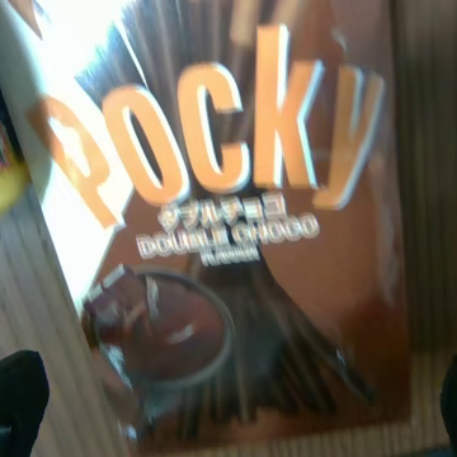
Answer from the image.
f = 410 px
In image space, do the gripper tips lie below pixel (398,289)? yes
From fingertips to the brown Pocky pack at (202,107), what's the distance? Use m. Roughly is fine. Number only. 0.06
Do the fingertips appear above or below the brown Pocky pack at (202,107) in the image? below
